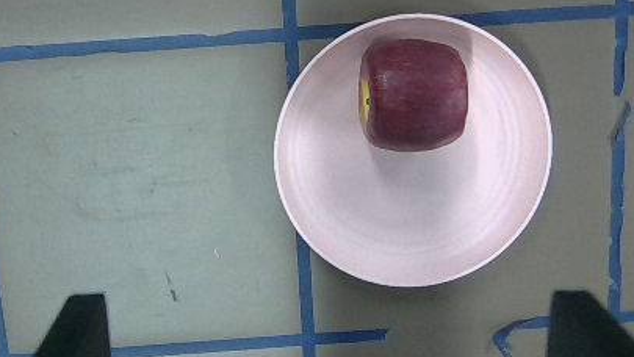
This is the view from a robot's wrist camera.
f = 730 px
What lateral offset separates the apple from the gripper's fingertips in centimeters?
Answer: Right: 6.8 cm
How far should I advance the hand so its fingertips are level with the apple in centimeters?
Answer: 30.9 cm
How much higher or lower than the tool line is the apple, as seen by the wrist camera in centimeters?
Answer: Up: 0.9 cm
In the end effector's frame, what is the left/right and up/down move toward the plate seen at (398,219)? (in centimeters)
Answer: Right: 7.3 cm, then down: 10.7 cm
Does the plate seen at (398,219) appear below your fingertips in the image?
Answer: No
